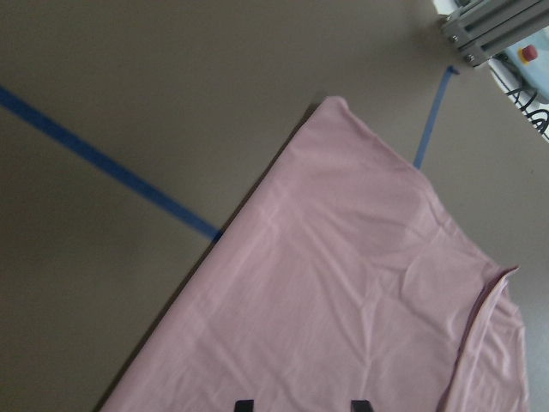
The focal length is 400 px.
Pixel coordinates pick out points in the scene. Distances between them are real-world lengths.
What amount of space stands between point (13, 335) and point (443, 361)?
34.3 centimetres

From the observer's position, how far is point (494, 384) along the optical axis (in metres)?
0.40

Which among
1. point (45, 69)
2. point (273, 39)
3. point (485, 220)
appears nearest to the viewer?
point (45, 69)

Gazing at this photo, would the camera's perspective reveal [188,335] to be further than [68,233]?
Yes

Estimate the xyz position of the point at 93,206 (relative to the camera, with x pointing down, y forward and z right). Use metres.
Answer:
(-0.001, 0.242, -0.110)

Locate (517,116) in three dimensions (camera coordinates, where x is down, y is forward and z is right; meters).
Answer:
(-0.125, 0.540, 0.330)

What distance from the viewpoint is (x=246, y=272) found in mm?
285

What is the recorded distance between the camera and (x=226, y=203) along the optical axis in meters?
0.29

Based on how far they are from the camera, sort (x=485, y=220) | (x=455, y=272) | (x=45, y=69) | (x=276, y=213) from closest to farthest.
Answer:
1. (x=45, y=69)
2. (x=276, y=213)
3. (x=455, y=272)
4. (x=485, y=220)

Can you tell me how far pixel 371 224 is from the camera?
0.36m

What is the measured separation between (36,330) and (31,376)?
0.02 metres

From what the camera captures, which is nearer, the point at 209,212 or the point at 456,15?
the point at 209,212

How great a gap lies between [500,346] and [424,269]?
128 millimetres

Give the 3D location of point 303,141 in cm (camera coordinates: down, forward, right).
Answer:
(-5.7, 33.6, 2.4)

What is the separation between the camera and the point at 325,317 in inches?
12.31

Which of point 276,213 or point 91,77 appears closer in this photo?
point 91,77

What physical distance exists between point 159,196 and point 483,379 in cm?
35.7

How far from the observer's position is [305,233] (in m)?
0.32

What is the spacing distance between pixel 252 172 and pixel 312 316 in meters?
0.12

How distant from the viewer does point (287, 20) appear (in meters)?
0.36

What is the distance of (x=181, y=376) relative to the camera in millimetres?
248

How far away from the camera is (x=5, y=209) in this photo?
0.718 ft

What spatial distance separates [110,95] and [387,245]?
0.846 feet
